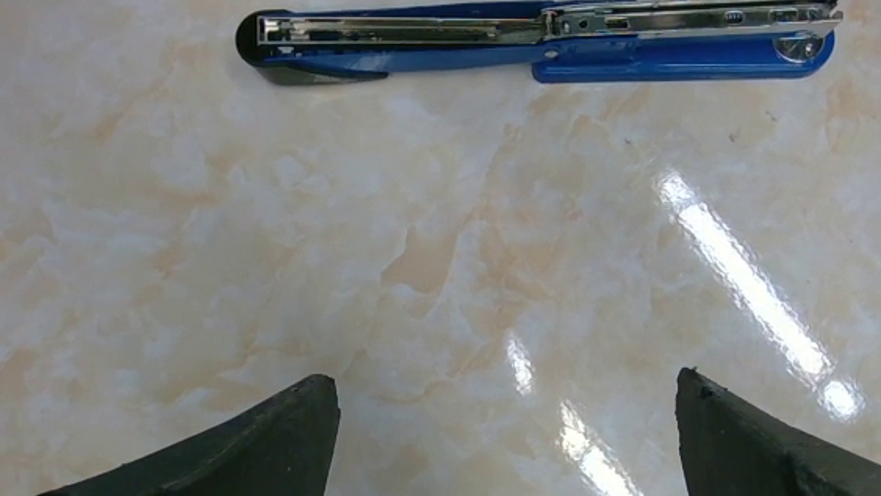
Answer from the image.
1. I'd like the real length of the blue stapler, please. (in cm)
About 27.8 centimeters.
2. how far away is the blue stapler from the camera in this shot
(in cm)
About 29.1 centimeters.
